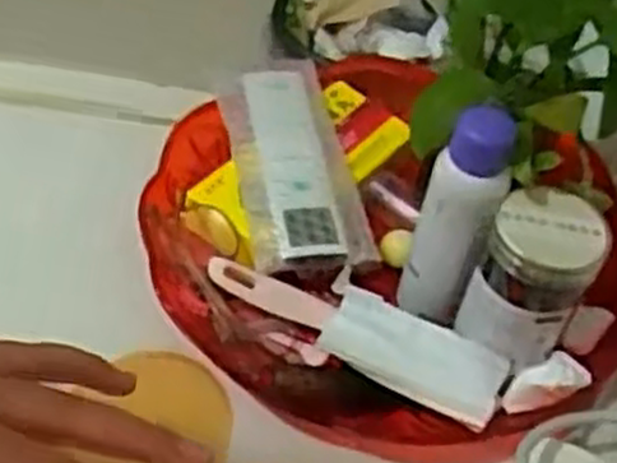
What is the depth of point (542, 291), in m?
0.57
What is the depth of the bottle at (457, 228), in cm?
60.4
